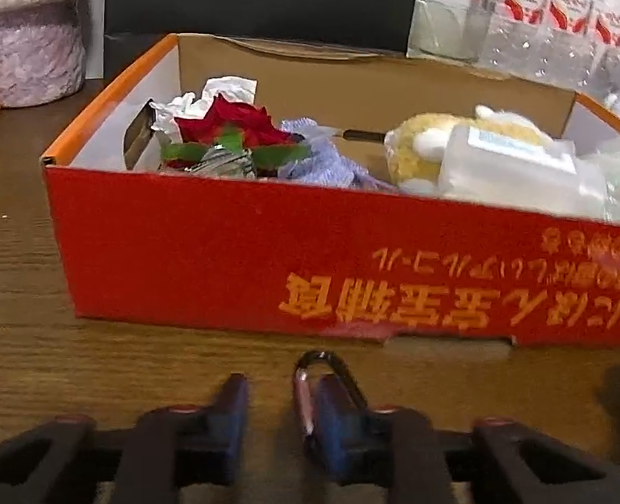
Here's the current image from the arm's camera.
* **lens-to-pixel 250,191 distance:** 0.166 metres.
* **lens-to-pixel 162,315 distance:** 0.199 metres.
* **lens-to-pixel 473,149 distance:** 0.234 metres.
* **lens-to-pixel 168,17 distance:** 0.376 metres.
